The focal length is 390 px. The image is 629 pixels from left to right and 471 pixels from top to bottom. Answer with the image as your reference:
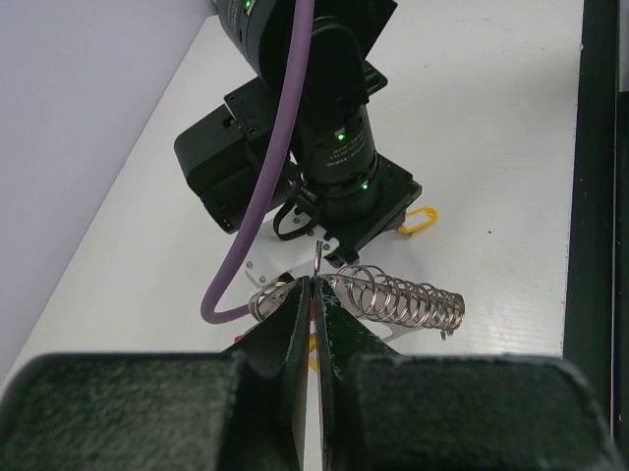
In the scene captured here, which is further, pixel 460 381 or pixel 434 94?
pixel 434 94

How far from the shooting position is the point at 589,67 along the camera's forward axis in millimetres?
443

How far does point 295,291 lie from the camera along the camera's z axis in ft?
0.417

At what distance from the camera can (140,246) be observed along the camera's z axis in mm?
584

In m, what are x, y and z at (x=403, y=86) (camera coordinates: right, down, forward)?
(0.121, -0.215, 0.533)

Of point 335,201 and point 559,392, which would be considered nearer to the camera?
point 559,392

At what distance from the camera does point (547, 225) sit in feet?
1.249

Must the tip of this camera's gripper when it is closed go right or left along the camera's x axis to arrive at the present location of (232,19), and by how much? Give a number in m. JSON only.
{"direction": "left", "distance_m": 0.041}

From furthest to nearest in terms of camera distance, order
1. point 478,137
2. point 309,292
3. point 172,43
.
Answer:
point 172,43 → point 478,137 → point 309,292

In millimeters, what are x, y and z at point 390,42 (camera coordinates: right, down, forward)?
(113, -303, 582)

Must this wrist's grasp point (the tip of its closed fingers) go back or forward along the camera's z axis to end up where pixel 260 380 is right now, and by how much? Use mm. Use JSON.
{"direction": "back", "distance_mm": 107}

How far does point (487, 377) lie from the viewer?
3.3 cm

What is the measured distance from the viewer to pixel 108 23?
638 millimetres

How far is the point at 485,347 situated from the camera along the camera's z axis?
35.3cm

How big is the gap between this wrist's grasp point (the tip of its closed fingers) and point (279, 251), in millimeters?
158

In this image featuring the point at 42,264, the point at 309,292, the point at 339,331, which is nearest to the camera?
the point at 339,331

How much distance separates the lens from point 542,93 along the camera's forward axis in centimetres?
44.9

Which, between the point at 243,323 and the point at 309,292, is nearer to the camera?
the point at 309,292

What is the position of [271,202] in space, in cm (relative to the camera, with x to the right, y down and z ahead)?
(-2.9, -2.5, 24.9)

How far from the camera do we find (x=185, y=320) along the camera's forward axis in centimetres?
49.3

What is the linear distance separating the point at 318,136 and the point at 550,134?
0.331 m

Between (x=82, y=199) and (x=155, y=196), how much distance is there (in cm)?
12.7

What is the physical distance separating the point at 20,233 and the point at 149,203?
0.182 m

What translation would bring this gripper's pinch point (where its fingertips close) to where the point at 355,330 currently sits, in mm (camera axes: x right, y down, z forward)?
(11, 4, -56)

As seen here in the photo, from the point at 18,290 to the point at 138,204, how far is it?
0.690ft

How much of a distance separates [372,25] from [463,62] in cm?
39.4

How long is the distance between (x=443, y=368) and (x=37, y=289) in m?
0.709
